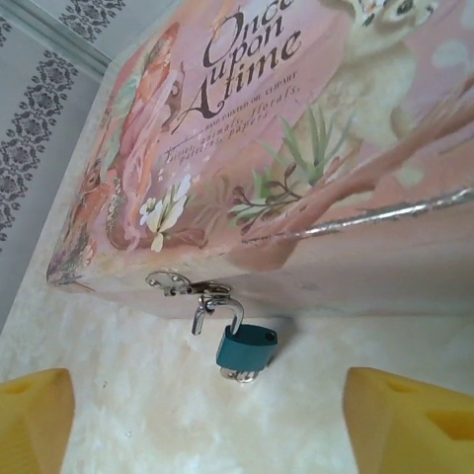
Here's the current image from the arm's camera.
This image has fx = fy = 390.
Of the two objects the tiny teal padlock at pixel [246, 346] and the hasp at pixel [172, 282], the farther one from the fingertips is the tiny teal padlock.
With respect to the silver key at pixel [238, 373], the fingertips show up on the left side of the frame.
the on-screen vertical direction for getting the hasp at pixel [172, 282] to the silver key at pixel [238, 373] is down
